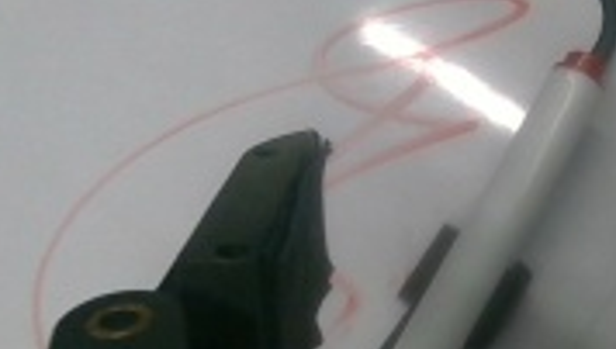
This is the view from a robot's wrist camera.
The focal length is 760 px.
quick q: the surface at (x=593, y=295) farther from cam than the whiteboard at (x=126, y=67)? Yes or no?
no

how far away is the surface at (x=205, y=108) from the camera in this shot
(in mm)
About 165 mm.

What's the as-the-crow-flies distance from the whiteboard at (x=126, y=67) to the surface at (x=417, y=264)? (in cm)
They're about 8 cm apart.

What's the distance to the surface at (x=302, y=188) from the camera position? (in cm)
Its depth is about 9 cm.

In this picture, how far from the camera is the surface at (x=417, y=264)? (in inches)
Estimated at 5 in.

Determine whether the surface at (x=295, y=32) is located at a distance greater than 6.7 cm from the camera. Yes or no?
yes

